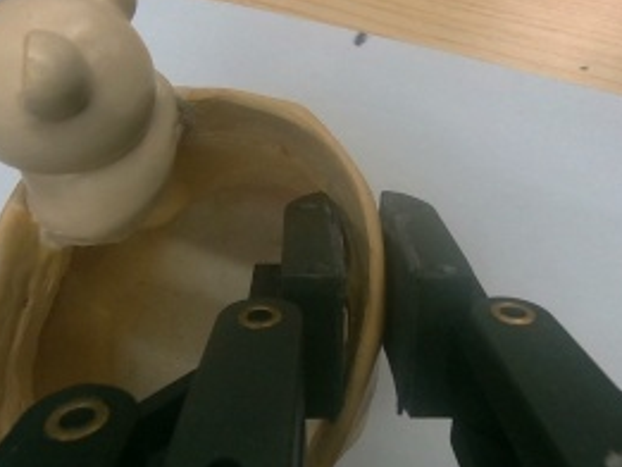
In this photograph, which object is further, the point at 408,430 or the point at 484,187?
the point at 484,187

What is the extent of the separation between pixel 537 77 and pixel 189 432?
17.3 centimetres

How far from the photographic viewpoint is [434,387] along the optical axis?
81 mm

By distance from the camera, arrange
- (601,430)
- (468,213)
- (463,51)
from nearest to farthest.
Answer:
(601,430) → (468,213) → (463,51)

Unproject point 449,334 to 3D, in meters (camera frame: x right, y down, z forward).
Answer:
(0.021, 0.016, 0.080)

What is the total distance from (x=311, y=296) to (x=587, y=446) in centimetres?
4.3

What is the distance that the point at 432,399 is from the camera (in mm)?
82

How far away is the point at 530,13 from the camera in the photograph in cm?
21.5

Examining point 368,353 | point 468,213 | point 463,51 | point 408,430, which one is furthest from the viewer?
point 463,51

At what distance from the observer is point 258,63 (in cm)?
19.0

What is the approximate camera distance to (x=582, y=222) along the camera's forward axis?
16.2 centimetres

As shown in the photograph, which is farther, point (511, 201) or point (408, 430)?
point (511, 201)

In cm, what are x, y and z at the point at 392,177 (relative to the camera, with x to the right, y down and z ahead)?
(2.7, -1.8, 17.1)

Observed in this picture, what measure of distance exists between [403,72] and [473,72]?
24mm

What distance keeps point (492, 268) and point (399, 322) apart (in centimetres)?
8.3

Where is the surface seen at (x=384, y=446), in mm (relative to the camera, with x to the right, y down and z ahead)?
(21, 60, 143)

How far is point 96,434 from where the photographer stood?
0.06 meters

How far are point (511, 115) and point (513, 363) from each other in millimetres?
133

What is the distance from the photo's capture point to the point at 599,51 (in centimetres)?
20.6

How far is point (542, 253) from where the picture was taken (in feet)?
0.52

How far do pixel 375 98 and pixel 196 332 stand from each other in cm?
10.0

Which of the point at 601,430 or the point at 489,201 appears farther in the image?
the point at 489,201

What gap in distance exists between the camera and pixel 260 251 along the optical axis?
0.14 meters
